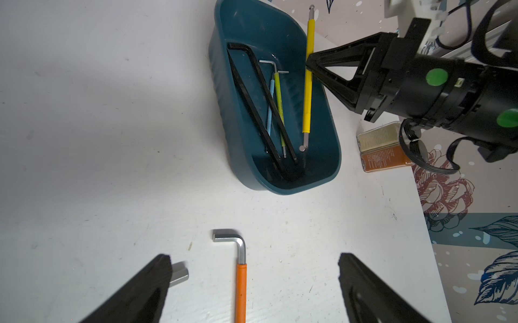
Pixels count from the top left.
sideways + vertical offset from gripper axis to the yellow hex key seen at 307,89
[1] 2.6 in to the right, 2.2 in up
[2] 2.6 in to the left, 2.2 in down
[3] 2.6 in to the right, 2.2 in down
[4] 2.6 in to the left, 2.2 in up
1
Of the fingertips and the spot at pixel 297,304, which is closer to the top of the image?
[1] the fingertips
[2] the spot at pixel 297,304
1
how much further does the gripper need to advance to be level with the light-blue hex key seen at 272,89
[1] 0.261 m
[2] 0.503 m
1
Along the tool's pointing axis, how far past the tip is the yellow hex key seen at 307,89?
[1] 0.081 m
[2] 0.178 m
2
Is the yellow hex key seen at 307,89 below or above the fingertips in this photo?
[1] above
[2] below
1
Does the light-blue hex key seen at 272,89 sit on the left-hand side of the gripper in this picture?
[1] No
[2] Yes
1
